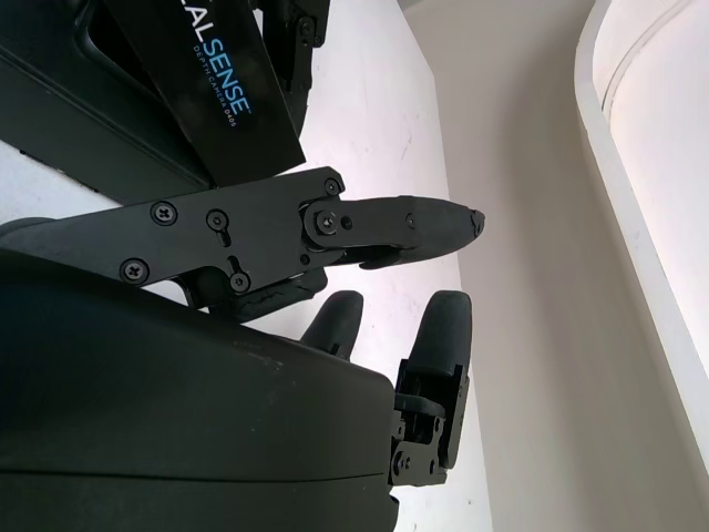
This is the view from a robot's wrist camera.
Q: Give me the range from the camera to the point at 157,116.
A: around 16.2 centimeters
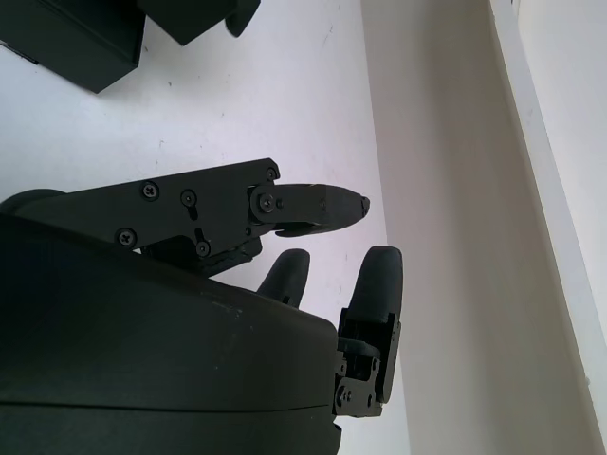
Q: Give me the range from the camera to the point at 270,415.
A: around 7.6 centimeters
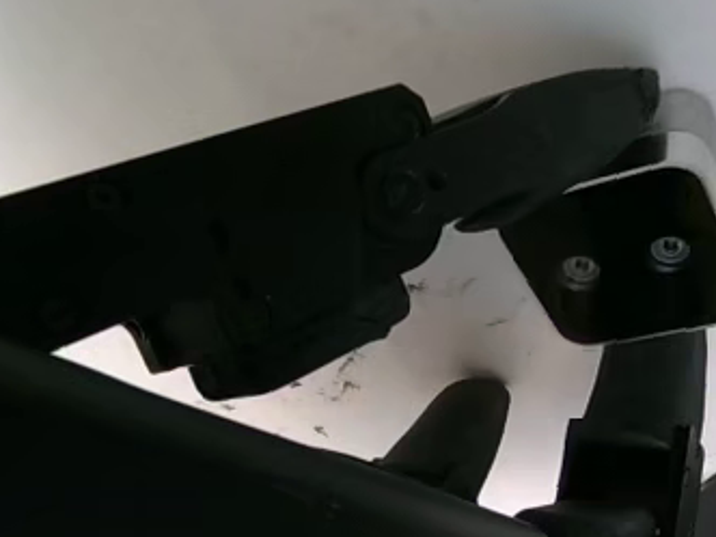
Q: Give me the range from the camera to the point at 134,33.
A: around 18.2 centimeters
